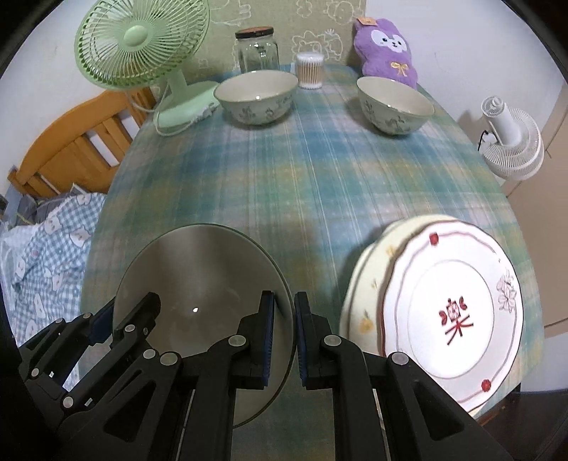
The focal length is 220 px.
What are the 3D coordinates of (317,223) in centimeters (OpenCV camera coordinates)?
(3.7, -2.0, 22.7)

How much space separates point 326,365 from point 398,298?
0.340 feet

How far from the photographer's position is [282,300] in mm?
110

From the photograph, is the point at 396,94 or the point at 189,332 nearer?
the point at 189,332

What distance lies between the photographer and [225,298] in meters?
0.16

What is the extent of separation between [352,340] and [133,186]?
352mm

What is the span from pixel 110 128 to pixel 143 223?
499mm

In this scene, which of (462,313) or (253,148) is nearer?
(462,313)

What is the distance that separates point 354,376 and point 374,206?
210 millimetres

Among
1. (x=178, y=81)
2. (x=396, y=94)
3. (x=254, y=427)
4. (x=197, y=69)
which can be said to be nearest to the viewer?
(x=254, y=427)

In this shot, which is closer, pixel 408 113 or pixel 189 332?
pixel 189 332

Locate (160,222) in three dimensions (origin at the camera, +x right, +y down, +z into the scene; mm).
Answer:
(-152, -25, 243)

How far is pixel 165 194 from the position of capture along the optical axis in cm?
26.2

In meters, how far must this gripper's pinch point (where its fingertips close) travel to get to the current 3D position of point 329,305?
0.08

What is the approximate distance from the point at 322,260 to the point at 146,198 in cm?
25.2

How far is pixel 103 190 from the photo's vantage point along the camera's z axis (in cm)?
65.0

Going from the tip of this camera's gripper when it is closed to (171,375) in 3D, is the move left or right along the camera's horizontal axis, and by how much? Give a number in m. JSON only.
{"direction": "left", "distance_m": 0.039}

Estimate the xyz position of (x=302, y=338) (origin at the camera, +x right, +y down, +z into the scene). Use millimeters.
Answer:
(8, 39, 84)

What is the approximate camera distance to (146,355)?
0.208ft

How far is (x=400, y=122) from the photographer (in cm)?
23.0

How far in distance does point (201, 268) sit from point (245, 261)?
0.04 m

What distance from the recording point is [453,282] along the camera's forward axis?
0.16m

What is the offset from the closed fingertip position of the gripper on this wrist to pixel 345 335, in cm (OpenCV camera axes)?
(4.5, 3.0, 1.5)

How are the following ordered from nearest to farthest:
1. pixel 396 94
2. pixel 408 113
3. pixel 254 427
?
pixel 254 427 < pixel 408 113 < pixel 396 94

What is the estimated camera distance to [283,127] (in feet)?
0.99

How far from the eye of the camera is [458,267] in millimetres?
161

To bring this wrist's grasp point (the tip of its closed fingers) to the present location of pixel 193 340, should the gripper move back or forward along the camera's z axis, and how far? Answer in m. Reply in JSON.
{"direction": "forward", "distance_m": 0.022}
